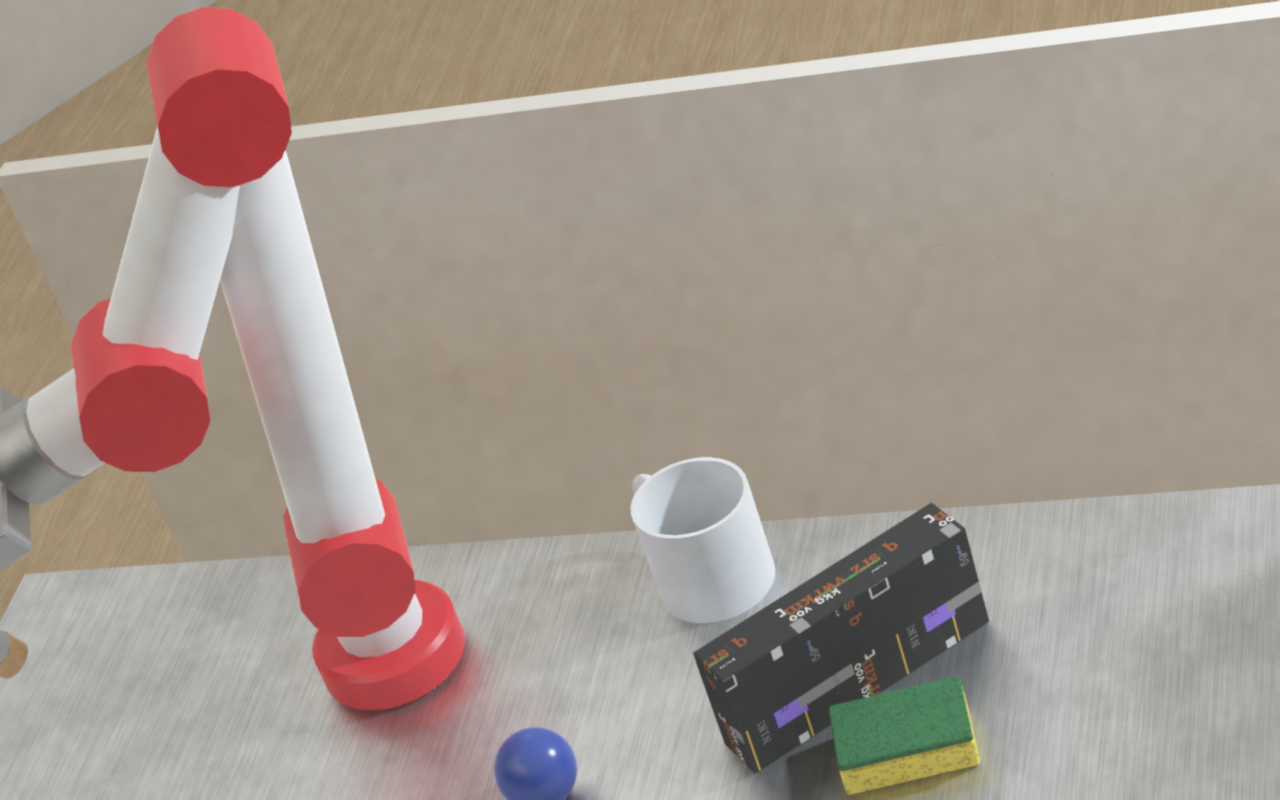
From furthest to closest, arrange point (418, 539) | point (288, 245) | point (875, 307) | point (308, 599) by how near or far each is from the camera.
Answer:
point (418, 539)
point (875, 307)
point (308, 599)
point (288, 245)

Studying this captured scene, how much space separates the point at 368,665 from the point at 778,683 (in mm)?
332

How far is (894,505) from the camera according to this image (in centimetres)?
229.6

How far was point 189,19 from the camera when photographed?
173.8 centimetres

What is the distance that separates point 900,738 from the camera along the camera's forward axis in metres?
1.773

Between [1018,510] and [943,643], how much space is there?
146 millimetres

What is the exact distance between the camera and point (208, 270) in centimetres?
174.5

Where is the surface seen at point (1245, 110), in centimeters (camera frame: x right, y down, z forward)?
(44.1, -21.1, 198.2)

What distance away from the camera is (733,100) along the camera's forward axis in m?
2.065

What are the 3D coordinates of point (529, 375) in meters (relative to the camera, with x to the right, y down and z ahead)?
(-0.093, -0.021, 2.283)

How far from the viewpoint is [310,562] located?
1899 mm

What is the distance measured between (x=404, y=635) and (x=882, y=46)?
2500 mm

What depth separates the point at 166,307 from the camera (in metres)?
1.739

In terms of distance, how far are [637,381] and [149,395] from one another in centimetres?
61.1

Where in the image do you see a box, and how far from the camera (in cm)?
(842, 636), 181.2 cm

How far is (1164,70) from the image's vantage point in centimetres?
197.4

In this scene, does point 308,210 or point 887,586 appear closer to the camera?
point 887,586

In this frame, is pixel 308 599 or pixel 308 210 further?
pixel 308 210

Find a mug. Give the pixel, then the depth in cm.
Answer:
[712, 556], 191.9 cm
